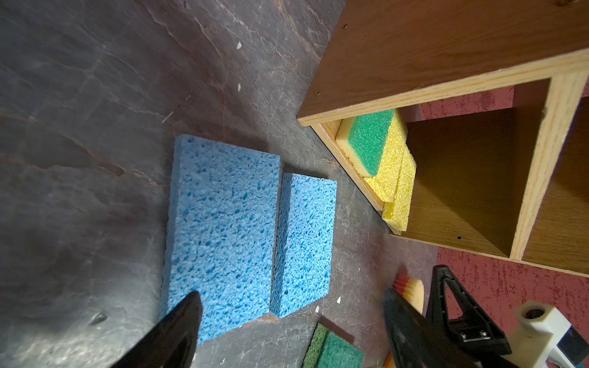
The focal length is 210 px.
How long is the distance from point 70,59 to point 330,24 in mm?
240

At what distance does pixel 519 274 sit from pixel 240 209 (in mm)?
951

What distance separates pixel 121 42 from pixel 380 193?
0.282 meters

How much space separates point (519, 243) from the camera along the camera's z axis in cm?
26.0

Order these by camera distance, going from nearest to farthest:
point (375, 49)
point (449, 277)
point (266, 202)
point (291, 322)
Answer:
1. point (266, 202)
2. point (375, 49)
3. point (291, 322)
4. point (449, 277)

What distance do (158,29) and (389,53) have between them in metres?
0.167

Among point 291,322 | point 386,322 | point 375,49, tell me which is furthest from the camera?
point 291,322

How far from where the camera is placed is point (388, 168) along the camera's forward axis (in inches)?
11.36

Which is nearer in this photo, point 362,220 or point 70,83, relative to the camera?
point 70,83

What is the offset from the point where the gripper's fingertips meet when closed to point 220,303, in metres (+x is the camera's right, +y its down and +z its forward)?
(-0.047, 0.024, 0.045)

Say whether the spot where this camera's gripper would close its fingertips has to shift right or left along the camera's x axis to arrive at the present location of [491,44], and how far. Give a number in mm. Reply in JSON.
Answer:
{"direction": "right", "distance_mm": 118}

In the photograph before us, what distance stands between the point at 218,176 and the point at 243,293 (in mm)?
82

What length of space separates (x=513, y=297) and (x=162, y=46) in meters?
1.008

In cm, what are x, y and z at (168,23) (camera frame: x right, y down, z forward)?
(-7.4, -9.0, 12.5)

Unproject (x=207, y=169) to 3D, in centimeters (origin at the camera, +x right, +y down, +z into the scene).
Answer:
(-5.2, -0.8, 12.9)

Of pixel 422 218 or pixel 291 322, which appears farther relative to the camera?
pixel 422 218

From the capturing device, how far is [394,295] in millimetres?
86

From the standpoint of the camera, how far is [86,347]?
0.104 meters

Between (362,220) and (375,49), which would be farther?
(362,220)

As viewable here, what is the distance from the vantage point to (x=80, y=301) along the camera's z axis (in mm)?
102

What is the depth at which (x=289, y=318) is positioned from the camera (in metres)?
0.210

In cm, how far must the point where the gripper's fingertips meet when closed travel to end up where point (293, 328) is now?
15.1

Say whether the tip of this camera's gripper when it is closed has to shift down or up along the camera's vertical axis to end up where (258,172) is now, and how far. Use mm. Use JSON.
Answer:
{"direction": "up", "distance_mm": 58}

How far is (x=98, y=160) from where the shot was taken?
0.105 m

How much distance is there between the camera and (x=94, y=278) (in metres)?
0.106

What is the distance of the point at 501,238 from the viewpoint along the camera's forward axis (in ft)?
1.021

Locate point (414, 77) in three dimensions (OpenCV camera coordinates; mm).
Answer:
(86, -69, 144)
